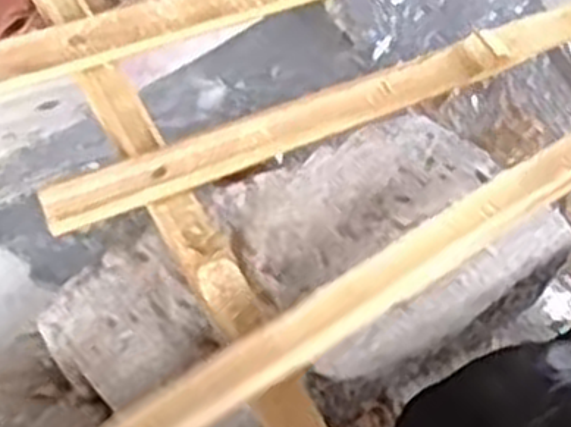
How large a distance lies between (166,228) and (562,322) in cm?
22.9

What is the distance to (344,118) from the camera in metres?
0.566

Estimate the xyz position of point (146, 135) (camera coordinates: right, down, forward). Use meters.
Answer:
(-0.068, -0.038, 0.563)

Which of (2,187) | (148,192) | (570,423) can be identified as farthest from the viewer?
(2,187)

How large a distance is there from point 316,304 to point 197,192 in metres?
0.104

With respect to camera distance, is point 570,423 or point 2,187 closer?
point 570,423

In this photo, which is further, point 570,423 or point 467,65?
point 467,65

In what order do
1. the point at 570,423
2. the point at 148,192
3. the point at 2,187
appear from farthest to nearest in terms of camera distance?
the point at 2,187, the point at 148,192, the point at 570,423

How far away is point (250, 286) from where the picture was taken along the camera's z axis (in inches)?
20.84

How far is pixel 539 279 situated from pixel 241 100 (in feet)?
0.747

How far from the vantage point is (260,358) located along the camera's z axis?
48.8cm

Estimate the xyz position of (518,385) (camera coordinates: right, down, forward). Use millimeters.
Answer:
(106, 79, 500)

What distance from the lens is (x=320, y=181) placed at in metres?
0.551

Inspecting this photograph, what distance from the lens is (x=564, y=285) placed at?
2.028ft

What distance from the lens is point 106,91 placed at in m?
0.577

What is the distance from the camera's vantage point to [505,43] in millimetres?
600

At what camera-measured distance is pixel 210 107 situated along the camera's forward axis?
0.697m

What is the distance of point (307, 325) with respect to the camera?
485 millimetres

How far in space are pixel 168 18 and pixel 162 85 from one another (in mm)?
123

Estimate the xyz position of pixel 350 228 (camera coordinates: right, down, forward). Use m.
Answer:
(0.032, 0.007, 0.542)

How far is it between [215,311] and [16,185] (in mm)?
216

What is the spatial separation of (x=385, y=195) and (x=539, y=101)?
16.9 cm
